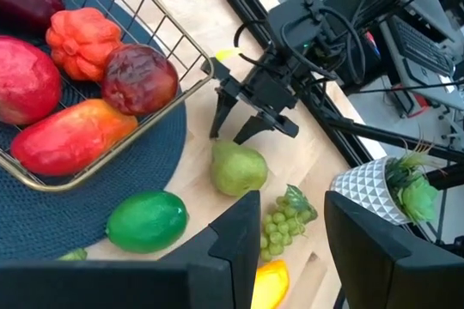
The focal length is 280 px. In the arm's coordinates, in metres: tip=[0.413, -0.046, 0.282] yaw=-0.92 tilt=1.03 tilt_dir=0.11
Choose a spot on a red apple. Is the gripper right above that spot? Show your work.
Red apple: pixel (24, 73)
Spot straight below the gripper: (109, 265)
Gap right in the image: about -0.123 m
Gap up in the image: about 0.147 m
Image right, in the arm's axes = (cos(yaw), sin(yaw)) = (cos(-0.92), sin(-0.92)) = (0.606, -0.796)
Image up, in the arm's axes = (-sin(yaw), cos(yaw)) = (0.796, 0.606)
Move = gap right * image right + gap up * image up = -0.123 * (0.606, -0.796) + 0.147 * (0.796, 0.606) = (0.042, 0.187) m
Target = tip + move = (0.413, -0.046) + (0.042, 0.187) = (0.455, 0.141) m
Distance to move = sqrt(0.042^2 + 0.187^2) = 0.192 m
Lined up (within 0.02 m)? 0.192 >= 0.02, so no
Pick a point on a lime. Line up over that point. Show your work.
Lime: pixel (149, 217)
Spot straight below the gripper: (109, 265)
Gap right in the image: about 0.014 m
Gap up in the image: about 0.043 m
Image right, in the arm's axes = (cos(yaw), sin(yaw)) = (cos(-0.92), sin(-0.92)) = (0.606, -0.796)
Image up, in the arm's axes = (-sin(yaw), cos(yaw)) = (0.796, 0.606)
Move = gap right * image right + gap up * image up = 0.014 * (0.606, -0.796) + 0.043 * (0.796, 0.606) = (0.043, 0.015) m
Target = tip + move = (0.413, -0.046) + (0.043, 0.015) = (0.456, -0.031) m
Distance to move = sqrt(0.043^2 + 0.015^2) = 0.046 m
Lined up to begin with (within 0.02 m)? 0.046 >= 0.02, so no
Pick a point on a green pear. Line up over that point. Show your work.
Green pear: pixel (240, 166)
Spot straight below the gripper: (109, 265)
Gap right in the image: about 0.116 m
Gap up in the image: about 0.127 m
Image right, in the arm's axes = (cos(yaw), sin(yaw)) = (cos(-0.92), sin(-0.92)) = (0.606, -0.796)
Image up, in the arm's axes = (-sin(yaw), cos(yaw)) = (0.796, 0.606)
Move = gap right * image right + gap up * image up = 0.116 * (0.606, -0.796) + 0.127 * (0.796, 0.606) = (0.171, -0.015) m
Target = tip + move = (0.413, -0.046) + (0.171, -0.015) = (0.584, -0.061) m
Distance to move = sqrt(0.171^2 + (-0.015)^2) = 0.172 m
Lined up to begin with (within 0.02 m)? 0.172 >= 0.02, so no
